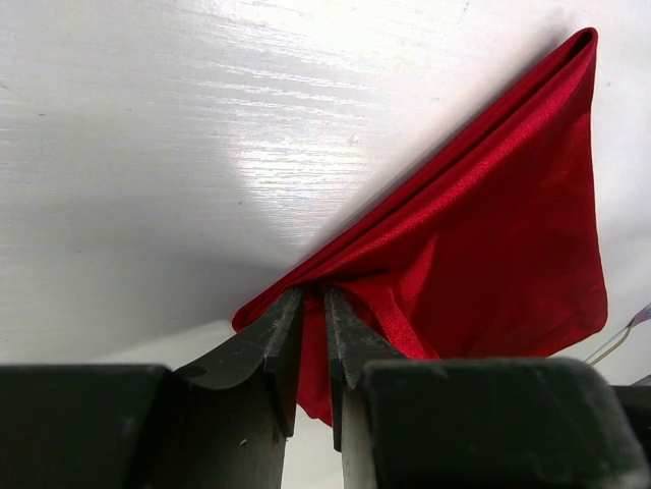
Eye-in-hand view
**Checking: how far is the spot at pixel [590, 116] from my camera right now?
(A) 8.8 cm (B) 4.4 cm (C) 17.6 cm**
(C)

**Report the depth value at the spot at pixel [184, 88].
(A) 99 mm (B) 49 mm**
(A)

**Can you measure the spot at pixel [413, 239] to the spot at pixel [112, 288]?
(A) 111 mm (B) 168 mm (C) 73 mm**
(A)

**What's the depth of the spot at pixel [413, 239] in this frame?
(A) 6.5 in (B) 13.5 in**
(A)

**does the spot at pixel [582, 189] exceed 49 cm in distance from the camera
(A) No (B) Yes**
(A)

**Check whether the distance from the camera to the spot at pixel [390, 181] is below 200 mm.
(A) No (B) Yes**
(B)

